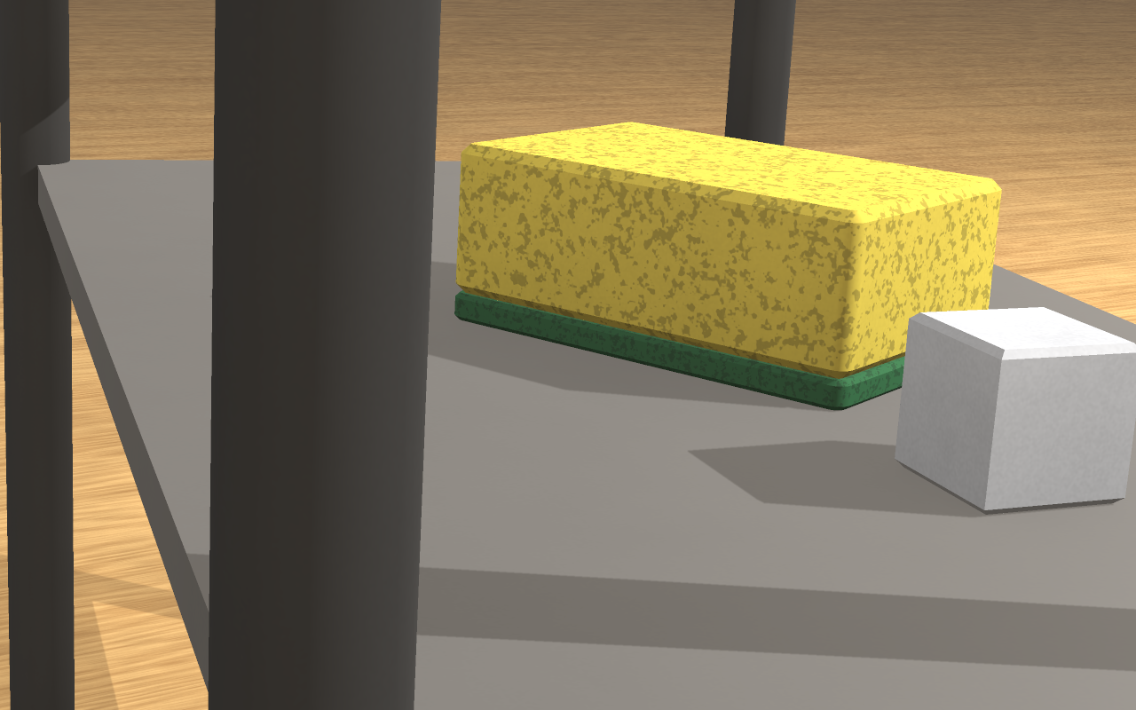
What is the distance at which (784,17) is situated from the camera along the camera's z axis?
650 mm

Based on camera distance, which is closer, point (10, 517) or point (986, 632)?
point (986, 632)

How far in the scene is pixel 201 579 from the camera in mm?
276

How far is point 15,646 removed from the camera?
628 mm

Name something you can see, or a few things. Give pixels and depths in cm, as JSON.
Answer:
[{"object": "sponge", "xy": [720, 255], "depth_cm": 38.5}]

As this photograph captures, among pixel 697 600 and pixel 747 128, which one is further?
pixel 747 128

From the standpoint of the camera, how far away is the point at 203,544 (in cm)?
28.9

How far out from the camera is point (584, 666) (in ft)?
0.833

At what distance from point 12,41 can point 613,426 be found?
0.975 ft

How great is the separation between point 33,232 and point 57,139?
0.095 feet

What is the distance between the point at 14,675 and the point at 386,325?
49.1cm

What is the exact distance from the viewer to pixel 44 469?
2.007ft

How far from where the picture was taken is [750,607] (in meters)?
0.277

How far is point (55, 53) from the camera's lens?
22.93 inches

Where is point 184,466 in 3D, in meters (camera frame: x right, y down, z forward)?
(-0.063, 0.018, 0.323)

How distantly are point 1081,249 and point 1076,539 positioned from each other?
138.4cm

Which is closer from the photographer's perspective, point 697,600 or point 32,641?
point 697,600

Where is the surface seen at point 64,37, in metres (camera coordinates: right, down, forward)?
(-0.149, -0.094, 0.585)
